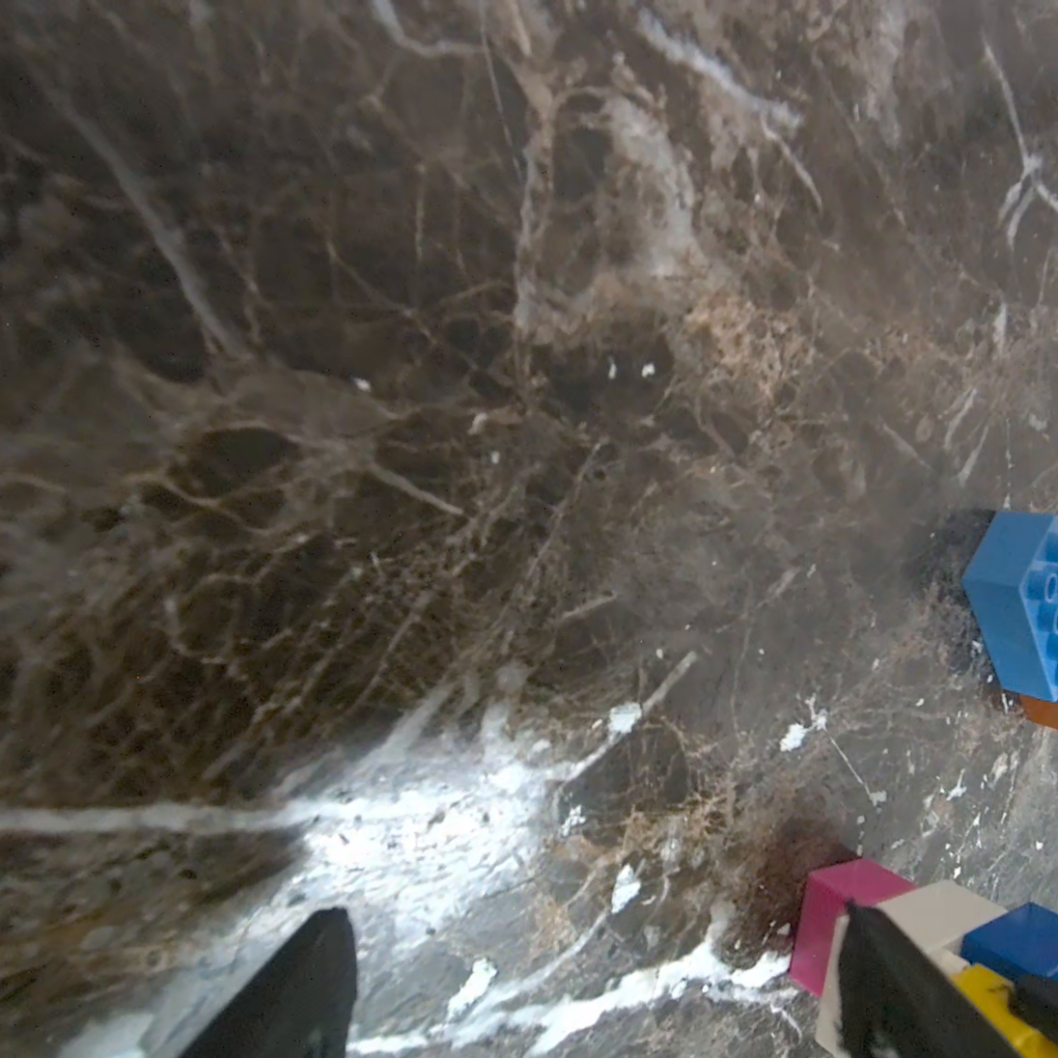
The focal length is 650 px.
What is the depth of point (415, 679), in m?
0.114
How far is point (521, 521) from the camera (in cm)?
12.2
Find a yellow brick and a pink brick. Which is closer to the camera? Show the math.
Yellow brick: at (999, 991), depth ≈ 15.9 cm
Pink brick: at (857, 882), depth ≈ 19.5 cm
Compare the depths: 15.9 < 19.5
Answer: yellow brick
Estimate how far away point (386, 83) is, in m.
0.098
